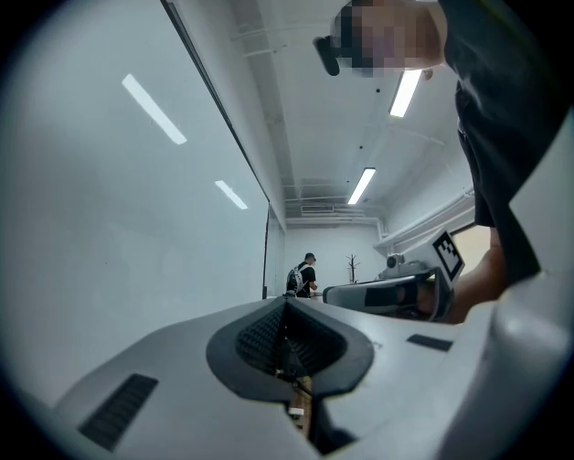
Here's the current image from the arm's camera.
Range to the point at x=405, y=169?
249.8cm

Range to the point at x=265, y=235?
87.6cm

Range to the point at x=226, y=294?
43.6cm

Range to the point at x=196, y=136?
28.1cm

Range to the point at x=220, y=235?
42.1cm

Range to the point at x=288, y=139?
218.0cm

